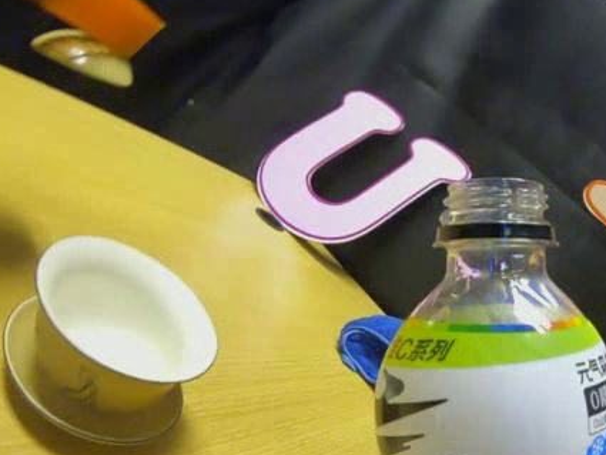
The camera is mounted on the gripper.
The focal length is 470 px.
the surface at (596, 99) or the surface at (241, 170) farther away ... The surface at (241, 170)
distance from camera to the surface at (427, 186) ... 27.5 inches
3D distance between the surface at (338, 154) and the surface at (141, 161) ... 13.9 inches
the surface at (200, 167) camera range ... 30.7 inches
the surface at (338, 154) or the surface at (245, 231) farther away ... The surface at (338, 154)
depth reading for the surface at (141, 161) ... 23.7 inches
